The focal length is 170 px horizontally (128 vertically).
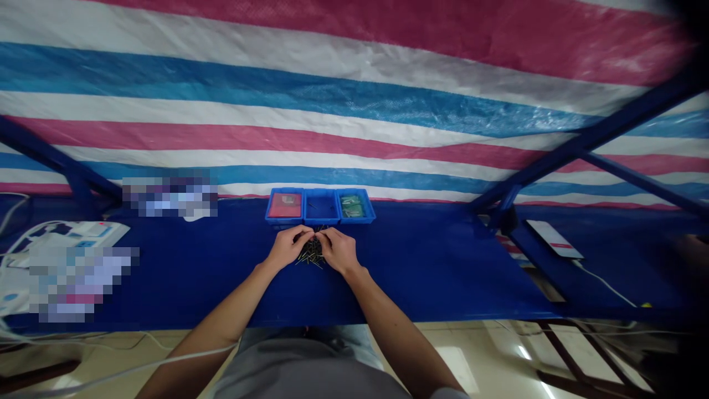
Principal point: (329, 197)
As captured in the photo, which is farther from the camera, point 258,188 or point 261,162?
point 258,188

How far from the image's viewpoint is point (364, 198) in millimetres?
542

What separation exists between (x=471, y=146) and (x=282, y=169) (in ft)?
1.616

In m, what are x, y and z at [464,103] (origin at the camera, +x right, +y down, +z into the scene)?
(0.255, -0.236, 0.326)

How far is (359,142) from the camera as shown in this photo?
1.352 feet

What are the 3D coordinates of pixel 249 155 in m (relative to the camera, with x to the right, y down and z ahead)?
(-0.203, -0.146, 0.447)

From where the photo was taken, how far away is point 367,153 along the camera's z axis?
0.455 meters

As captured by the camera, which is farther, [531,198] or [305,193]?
[531,198]

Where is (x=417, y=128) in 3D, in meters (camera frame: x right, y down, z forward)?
(0.189, -0.197, 0.370)

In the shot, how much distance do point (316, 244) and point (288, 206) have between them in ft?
0.513

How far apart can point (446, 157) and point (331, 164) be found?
30.9 cm

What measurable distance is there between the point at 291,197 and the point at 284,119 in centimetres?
25.6

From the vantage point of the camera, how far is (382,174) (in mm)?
524

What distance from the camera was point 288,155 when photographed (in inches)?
18.17

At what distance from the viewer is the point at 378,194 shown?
23.09 inches

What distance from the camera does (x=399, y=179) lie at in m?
0.532

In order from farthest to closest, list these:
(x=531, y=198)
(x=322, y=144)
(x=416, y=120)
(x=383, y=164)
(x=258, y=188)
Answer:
(x=531, y=198), (x=258, y=188), (x=383, y=164), (x=322, y=144), (x=416, y=120)

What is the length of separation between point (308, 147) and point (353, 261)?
0.375 m

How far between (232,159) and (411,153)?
46.2 cm

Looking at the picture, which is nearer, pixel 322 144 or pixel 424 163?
pixel 322 144

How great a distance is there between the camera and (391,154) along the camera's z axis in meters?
0.445

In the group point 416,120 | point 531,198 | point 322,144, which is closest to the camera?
point 416,120

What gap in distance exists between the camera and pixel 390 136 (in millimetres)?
389
